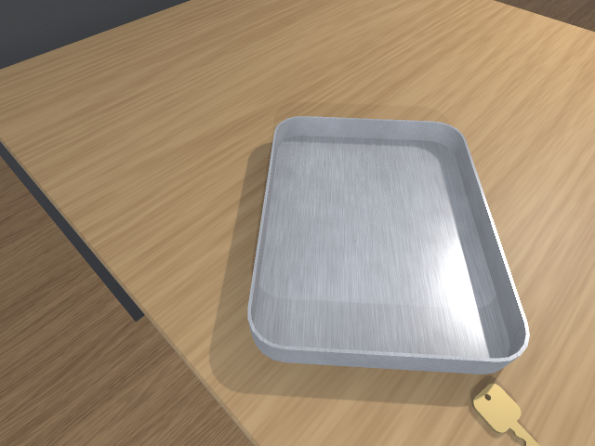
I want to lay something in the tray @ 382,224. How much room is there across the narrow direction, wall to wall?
18 cm
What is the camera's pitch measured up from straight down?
38°
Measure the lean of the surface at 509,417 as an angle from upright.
89°
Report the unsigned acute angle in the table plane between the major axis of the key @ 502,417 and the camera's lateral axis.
55°
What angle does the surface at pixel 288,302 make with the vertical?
90°
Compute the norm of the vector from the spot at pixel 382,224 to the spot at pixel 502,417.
16 cm
